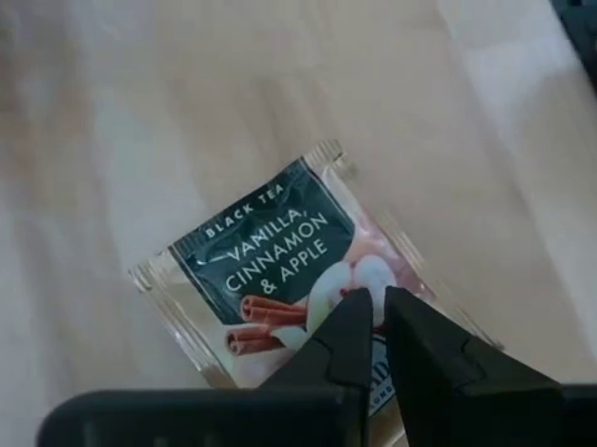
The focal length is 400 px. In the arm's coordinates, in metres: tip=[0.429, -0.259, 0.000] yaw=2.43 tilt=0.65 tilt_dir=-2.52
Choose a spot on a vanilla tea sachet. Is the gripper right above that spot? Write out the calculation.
Vanilla tea sachet: at (259, 271)
Spot straight below the gripper: (372, 298)
Gap right in the picture ≈ -0.031 m
Gap up in the picture ≈ 0.005 m
Picture right, in the arm's axes = (cos(yaw), sin(yaw)) = (cos(2.43), sin(2.43)) = (-0.757, 0.653)
Picture up, in the arm's axes = (-sin(yaw), cos(yaw)) = (-0.653, -0.757)
Move = gap right * picture right + gap up * picture up = -0.031 * (-0.757, 0.653) + 0.005 * (-0.653, -0.757) = (0.020, -0.024) m
New position = tip + move = (0.429, -0.259) + (0.020, -0.024) = (0.449, -0.283) m
Length of the move = sqrt(0.020^2 + (-0.024)^2) = 0.031 m
Lined up (within 0.02 m)? 0.031 >= 0.02, so no
